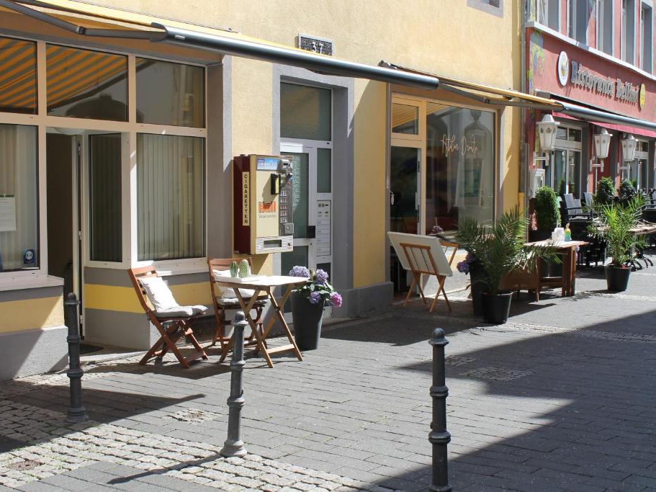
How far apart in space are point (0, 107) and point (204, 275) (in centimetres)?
268

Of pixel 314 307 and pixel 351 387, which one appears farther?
pixel 314 307

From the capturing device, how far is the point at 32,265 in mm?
7863

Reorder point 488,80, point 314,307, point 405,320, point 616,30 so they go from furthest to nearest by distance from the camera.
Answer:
point 616,30 > point 488,80 > point 405,320 > point 314,307

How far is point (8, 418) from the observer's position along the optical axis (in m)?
6.29

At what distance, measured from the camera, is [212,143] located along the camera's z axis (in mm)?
9333

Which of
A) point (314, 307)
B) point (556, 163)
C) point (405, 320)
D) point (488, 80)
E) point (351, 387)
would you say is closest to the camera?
point (351, 387)

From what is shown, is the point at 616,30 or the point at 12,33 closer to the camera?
the point at 12,33

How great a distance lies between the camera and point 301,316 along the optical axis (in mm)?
8881

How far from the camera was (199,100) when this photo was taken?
9.34m

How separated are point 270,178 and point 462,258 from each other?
17.4 ft

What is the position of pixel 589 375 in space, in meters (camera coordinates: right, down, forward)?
(2.24, 1.11, 7.68)

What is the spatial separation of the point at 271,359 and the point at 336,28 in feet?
14.9

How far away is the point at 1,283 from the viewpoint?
295 inches

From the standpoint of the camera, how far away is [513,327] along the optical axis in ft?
33.9

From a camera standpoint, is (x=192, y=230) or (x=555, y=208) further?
(x=555, y=208)

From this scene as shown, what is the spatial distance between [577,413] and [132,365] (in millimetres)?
3966

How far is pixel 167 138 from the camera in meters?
9.07

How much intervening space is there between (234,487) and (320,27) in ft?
22.6

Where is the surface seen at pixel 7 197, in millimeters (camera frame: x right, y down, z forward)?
(-2781, -425, 7713)

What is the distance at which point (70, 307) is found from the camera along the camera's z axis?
6191mm

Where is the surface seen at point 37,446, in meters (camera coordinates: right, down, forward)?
(-1.85, 1.27, 5.65)

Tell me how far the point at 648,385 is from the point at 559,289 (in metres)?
6.61
